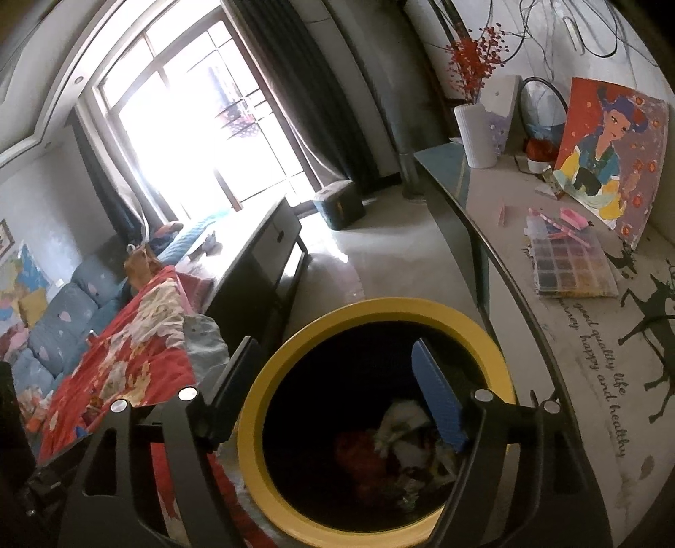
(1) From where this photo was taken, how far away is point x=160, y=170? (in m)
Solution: Around 2.13 meters.
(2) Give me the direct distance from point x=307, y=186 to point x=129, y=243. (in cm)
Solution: My estimate is 200 centimeters.
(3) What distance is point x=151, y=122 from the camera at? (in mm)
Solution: Around 1782 millimeters.
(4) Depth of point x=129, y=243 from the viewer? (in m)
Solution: Its depth is about 2.09 meters.
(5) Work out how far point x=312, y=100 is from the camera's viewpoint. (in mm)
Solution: Approximately 1427 millimeters.
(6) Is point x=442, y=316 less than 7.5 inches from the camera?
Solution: no
